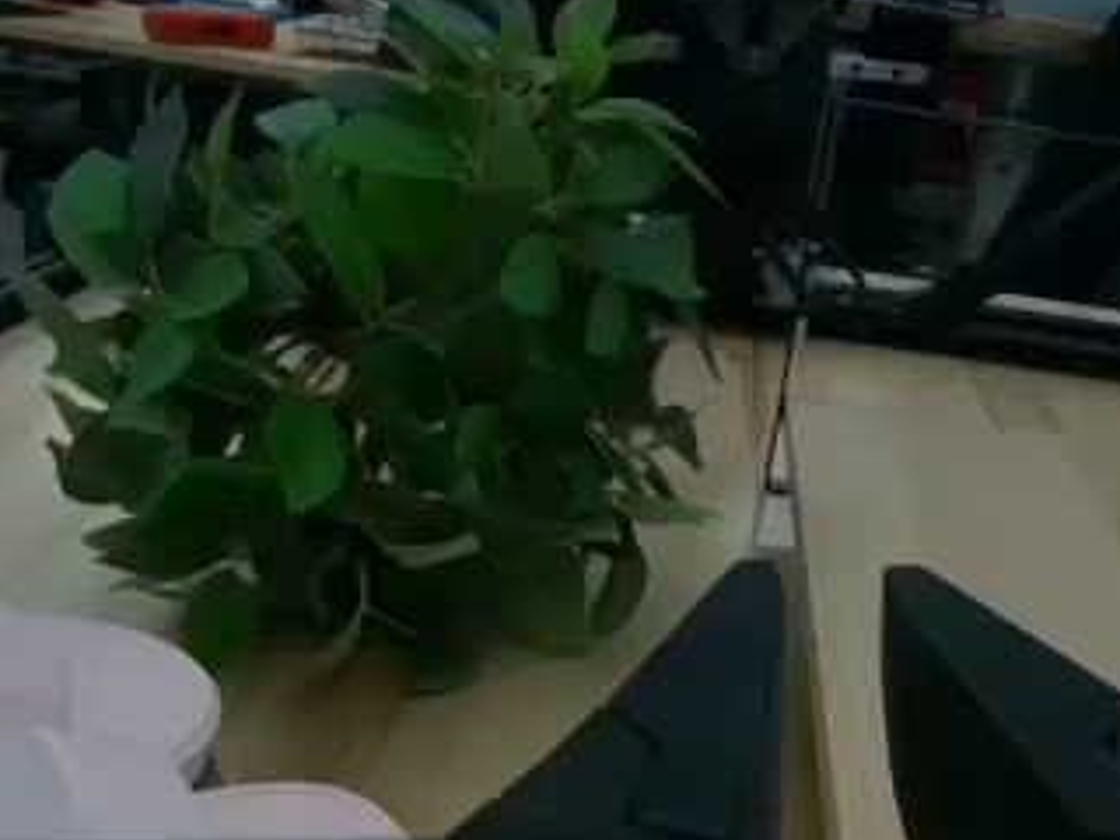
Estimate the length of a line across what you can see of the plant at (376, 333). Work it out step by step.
Actual size ~ 18.2 cm
Endpoints: (42, 326), (662, 340)
Size in pixels = sqrt((662 - 42)**2 + (340 - 326)**2) = 620 px
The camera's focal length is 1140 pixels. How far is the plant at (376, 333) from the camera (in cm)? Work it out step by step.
Depth = focal length * actual size / size in pixels = 1140 * 18.2 / 620 = 33.5 cm
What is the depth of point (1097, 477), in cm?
49.9
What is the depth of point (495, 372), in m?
0.340
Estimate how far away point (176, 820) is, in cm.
19.3
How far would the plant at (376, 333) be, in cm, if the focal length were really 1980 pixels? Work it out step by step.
Depth = focal length * actual size / size in pixels = 1980 * 18.2 / 620 = 58.1 cm
